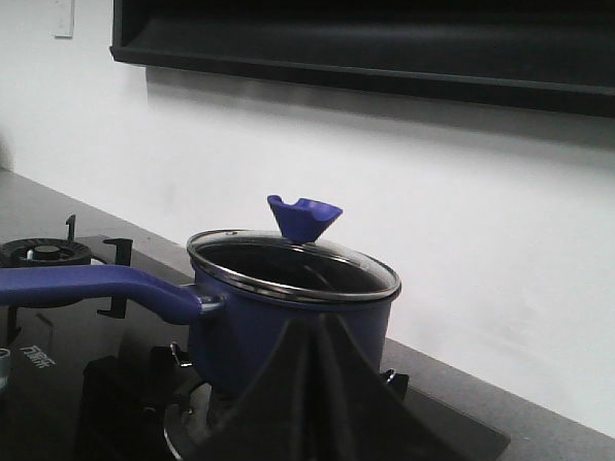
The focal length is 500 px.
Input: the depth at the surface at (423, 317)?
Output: I'd say 25.3 inches.
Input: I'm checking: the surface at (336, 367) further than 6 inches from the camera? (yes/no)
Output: no
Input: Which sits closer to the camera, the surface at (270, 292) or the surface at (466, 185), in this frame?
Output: Should be the surface at (270, 292).
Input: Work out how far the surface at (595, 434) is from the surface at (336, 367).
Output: It comes to 21.3 inches.
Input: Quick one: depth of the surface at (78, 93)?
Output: Looks like 43.8 inches.
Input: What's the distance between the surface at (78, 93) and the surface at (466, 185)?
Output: It's about 35.2 inches.
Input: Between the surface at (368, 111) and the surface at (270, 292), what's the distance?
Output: Just about 16.0 inches.
